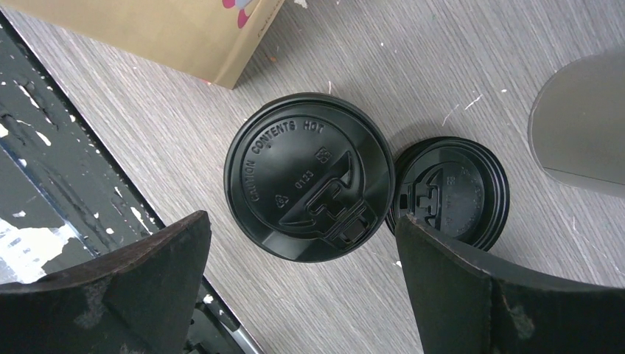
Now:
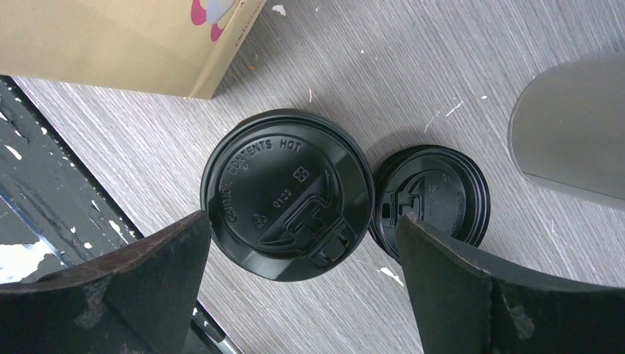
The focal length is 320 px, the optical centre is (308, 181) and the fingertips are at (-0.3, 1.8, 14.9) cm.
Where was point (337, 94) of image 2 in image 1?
[356, 85]
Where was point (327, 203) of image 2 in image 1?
[348, 185]
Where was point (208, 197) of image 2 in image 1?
[231, 177]
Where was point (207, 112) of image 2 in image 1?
[228, 102]
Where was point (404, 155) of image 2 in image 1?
[422, 146]
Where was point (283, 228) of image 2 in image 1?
[304, 210]
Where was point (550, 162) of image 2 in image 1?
[572, 155]
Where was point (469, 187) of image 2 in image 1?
[488, 181]
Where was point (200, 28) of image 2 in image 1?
[229, 12]
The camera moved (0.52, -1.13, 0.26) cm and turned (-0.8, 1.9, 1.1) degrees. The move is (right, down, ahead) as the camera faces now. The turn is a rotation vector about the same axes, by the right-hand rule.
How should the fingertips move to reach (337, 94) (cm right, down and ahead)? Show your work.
Match in image 1: (356, 85)
Lens distortion: small
Corrected for the turn = (356, 85) rotated by (0.8, -1.9, -1.1) degrees = (343, 80)
Disparity in y = 80 - 94 = -14 px
Pixels from centre = 80 - 181 = -101 px
Depth = (focal length · move down - pixels from centre · move ahead) / disparity = (320 · (-1.13) - (-101) · 0.26) / (-14) = (-361.6 - (-26.26)) / (-14) = -335.34 / (-14) = 24.0 cm
Right of the camera = (x - centre x) · depth / focal length = (337 - 308) · 24.0 / 320 = 2.2 cm
Down from the camera = (y - centre y) · depth / focal length = (94 - 181) · 24.0 / 320 = -6.5 cm
Offset = (right, down, depth) - fingertips = (2.2, -6.5, 24.0) - (-0.3, 1.8, 14.9) = (2.5, -8.3, 9.1) cm
Would the fingertips close on that exact spot? no
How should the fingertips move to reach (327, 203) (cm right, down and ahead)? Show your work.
Match in image 1: (348, 185)
Lens distortion: small
Corrected for the turn = (348, 185) rotated by (0.8, -1.9, -1.1) degrees = (337, 180)
Disparity in y = 180 - 203 = -23 px
Pixels from centre = 180 - 181 = -1 px
Depth = (focal length · move down - pixels from centre · move ahead) / disparity = (320 · (-1.13) - (-1) · 0.26) / (-23) = (-361.6 - (-0.26)) / (-23) = -361.34 / (-23) = 15.7 cm
Right of the camera = (x - centre x) · depth / focal length = (327 - 308) · 15.7 / 320 = 0.9 cm
Down from the camera = (y - centre y) · depth / focal length = (203 - 181) · 15.7 / 320 = 1.1 cm
Offset = (right, down, depth) - fingertips = (0.9, 1.1, 15.7) - (-0.3, 1.8, 14.9) = (1.2, -0.7, 0.8) cm
Would the fingertips close on that exact spot? maybe
